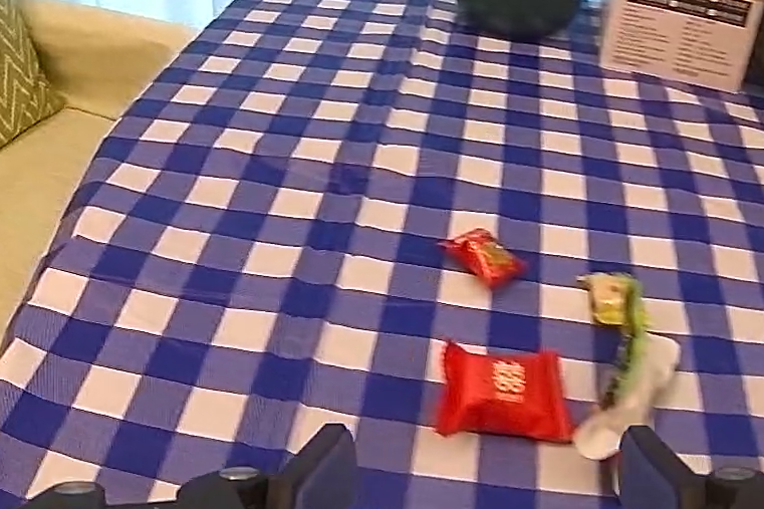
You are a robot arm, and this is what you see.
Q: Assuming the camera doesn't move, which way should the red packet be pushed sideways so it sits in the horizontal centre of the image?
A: Left.
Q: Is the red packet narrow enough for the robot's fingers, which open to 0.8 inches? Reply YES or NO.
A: NO.
